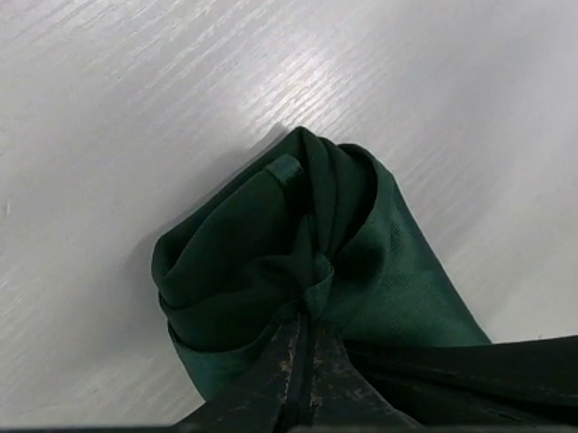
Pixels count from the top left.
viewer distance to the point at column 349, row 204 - 159 millimetres
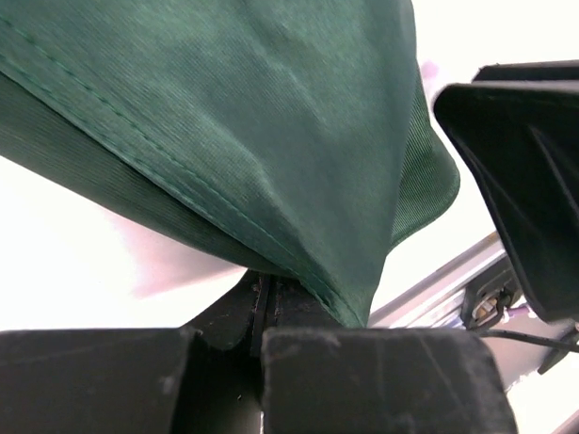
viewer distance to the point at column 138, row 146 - 81 millimetres
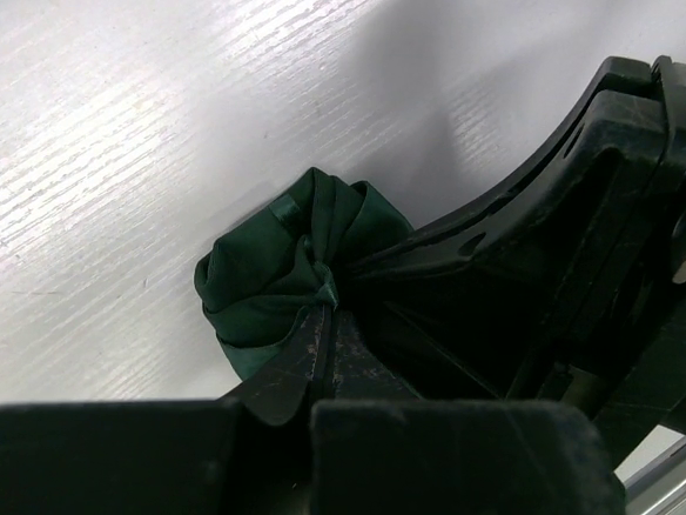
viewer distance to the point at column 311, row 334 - 117 millimetres
